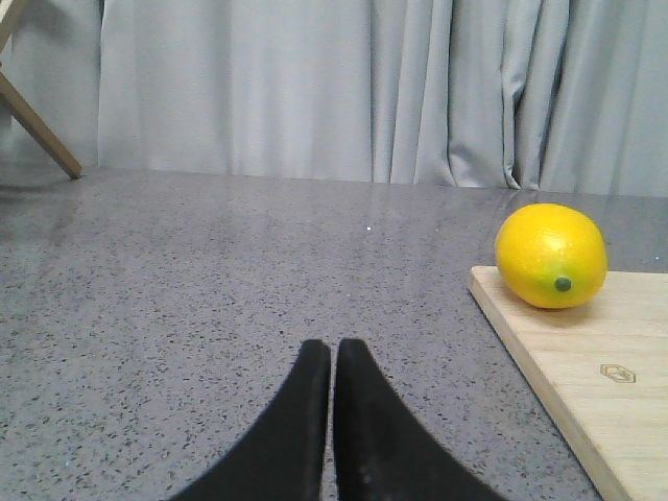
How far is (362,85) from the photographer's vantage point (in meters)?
0.68

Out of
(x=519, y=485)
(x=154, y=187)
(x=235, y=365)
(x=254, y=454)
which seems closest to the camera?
(x=254, y=454)

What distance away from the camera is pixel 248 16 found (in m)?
0.66

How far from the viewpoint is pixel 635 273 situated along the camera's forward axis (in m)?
0.41

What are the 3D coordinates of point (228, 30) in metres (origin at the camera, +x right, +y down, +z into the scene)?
(-0.137, -0.256, 0.666)

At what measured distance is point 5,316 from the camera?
0.33m

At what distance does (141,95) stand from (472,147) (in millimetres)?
449

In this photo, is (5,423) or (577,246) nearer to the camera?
(5,423)

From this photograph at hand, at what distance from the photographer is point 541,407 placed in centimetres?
27.2

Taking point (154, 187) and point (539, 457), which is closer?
point (539, 457)

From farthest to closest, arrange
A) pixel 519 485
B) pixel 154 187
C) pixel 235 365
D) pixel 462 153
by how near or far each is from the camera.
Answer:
pixel 462 153 > pixel 154 187 > pixel 235 365 > pixel 519 485

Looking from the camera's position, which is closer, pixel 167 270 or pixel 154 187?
pixel 167 270

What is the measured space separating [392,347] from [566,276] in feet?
0.36

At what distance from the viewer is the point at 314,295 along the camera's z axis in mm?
379

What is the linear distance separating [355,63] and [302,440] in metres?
0.65

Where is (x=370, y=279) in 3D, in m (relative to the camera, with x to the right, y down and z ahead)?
(0.029, 0.040, 0.415)

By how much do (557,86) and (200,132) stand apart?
0.48 meters

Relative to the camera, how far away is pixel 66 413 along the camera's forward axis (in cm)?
24.8

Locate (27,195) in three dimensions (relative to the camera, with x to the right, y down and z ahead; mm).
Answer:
(-339, -38, 573)

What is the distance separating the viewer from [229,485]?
0.06m

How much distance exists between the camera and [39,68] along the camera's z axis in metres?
0.66

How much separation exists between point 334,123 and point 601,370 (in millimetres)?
502

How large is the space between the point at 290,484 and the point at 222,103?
0.68 m
